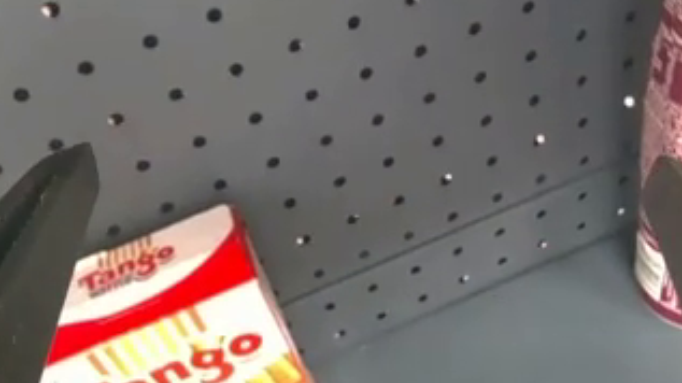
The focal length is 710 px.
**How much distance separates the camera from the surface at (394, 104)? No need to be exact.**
approximately 314 mm

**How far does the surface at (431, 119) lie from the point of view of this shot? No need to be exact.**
approximately 327 mm

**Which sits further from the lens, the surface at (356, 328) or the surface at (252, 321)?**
the surface at (356, 328)

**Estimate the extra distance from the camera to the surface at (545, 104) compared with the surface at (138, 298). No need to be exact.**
approximately 74 mm

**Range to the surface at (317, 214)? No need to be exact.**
approximately 337 mm

